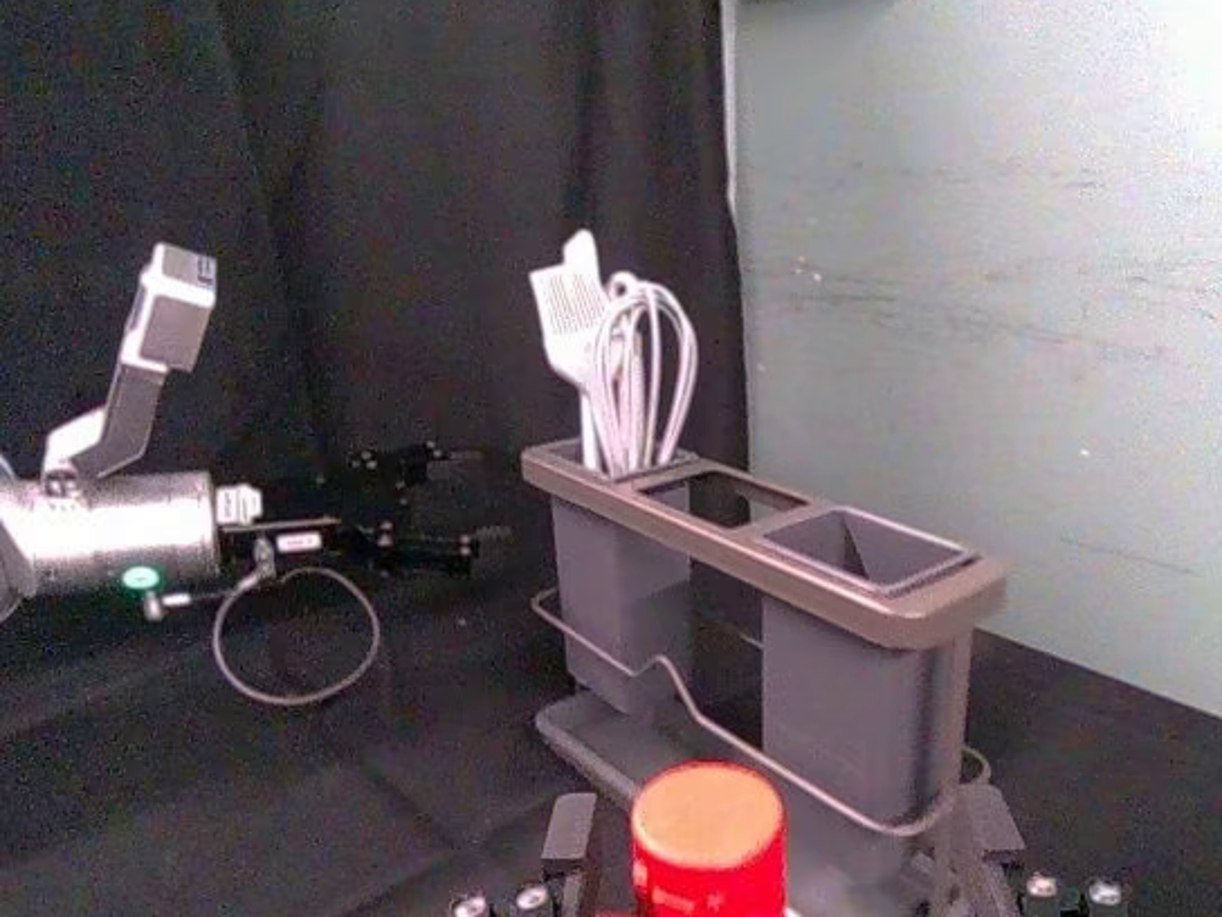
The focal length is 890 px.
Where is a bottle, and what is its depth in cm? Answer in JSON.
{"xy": [706, 821], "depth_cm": 15.5}
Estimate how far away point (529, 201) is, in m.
0.940
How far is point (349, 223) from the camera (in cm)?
85.7
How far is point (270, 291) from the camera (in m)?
0.819
